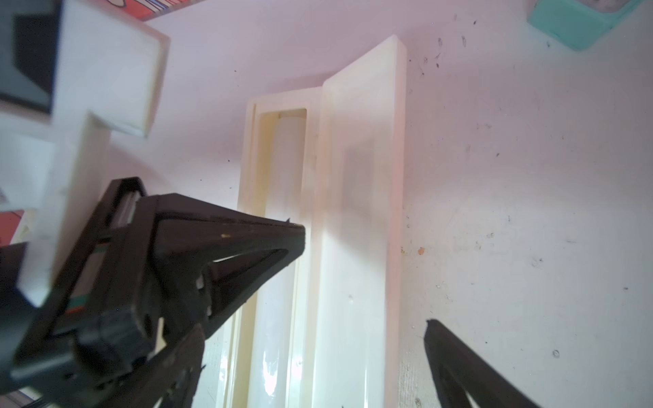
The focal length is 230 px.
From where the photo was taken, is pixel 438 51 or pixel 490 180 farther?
pixel 438 51

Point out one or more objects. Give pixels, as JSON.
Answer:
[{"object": "translucent-white plastic wrap roll", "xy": [284, 198]}]

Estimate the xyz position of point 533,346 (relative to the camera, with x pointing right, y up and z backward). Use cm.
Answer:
(19.8, -12.2, -20.9)

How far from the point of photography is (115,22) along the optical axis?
0.073 m

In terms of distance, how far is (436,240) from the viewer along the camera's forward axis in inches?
9.64

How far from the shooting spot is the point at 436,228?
247 millimetres

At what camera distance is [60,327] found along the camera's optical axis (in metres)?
0.073

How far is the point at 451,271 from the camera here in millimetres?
237

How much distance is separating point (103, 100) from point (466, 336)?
12.08 inches

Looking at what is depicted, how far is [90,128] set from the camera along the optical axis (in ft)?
0.266

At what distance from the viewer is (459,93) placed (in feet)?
0.846

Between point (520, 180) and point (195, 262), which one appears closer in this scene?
point (195, 262)

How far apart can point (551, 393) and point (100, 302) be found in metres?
0.330

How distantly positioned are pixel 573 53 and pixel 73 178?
0.396 metres

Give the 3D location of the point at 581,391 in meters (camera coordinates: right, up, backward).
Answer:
(0.225, -0.150, -0.195)

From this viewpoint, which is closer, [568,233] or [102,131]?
[102,131]

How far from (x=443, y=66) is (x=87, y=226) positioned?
0.341 metres

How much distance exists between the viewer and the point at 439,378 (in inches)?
3.29
